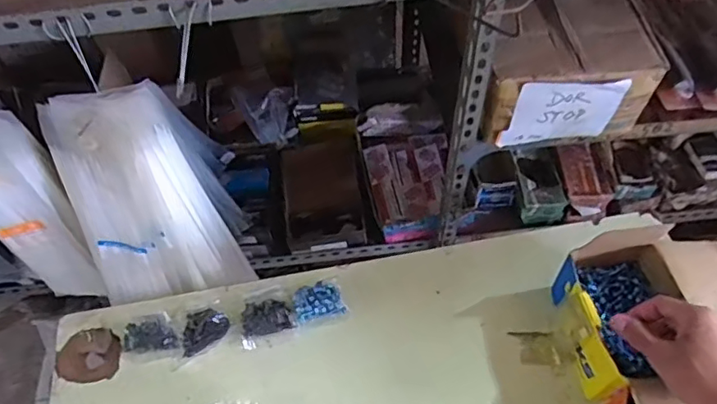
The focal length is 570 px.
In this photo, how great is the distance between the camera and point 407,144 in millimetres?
1091

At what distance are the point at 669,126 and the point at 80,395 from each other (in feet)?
2.72

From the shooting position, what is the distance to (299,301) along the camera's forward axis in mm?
699

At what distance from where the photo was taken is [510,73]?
26.75 inches

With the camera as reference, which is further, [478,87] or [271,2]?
[478,87]

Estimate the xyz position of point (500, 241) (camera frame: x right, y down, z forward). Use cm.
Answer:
(18.8, 5.2, 75.1)

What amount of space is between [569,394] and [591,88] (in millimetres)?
359

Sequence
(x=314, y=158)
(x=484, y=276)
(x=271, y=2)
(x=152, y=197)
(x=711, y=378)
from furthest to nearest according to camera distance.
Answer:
1. (x=314, y=158)
2. (x=484, y=276)
3. (x=152, y=197)
4. (x=271, y=2)
5. (x=711, y=378)

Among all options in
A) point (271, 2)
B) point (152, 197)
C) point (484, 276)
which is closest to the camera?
point (271, 2)

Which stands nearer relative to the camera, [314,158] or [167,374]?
[167,374]

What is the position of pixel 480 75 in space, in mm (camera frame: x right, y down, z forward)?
(145, -150, 679)

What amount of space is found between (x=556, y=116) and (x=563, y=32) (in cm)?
10.4

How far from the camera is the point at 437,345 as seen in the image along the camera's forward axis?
2.269 ft

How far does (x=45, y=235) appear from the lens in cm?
71.5

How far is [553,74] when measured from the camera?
0.68m

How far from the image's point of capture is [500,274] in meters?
0.73

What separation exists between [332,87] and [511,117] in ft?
1.46

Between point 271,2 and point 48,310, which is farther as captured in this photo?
point 48,310

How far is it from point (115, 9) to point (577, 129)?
0.57 m

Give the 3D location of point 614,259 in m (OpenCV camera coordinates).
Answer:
(0.301, 0.067, 0.670)

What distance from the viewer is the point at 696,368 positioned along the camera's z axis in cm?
49.6

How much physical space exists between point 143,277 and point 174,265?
47mm

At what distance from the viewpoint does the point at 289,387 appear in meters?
0.67
